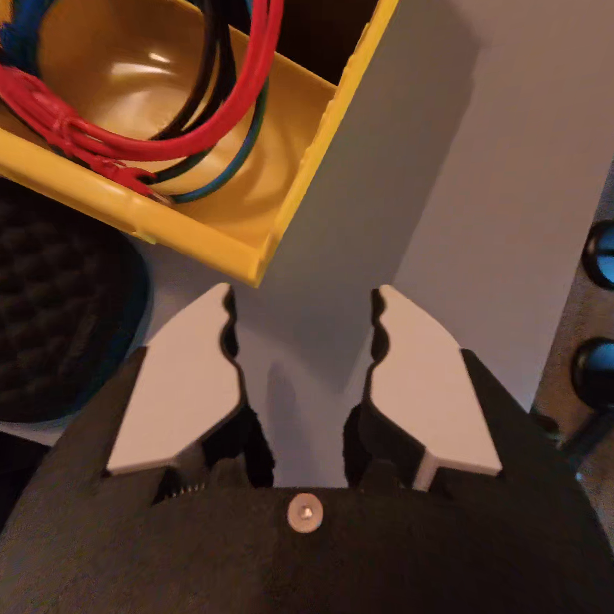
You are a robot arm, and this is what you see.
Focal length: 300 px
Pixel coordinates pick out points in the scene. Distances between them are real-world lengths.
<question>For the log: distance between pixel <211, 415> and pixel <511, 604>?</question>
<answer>5.9 centimetres</answer>
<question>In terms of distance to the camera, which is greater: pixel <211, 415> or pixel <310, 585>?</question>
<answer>Pixel <211, 415></answer>
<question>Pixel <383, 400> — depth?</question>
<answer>7.4 centimetres</answer>
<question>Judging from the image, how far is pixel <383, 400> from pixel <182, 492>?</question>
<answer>5.0 centimetres</answer>
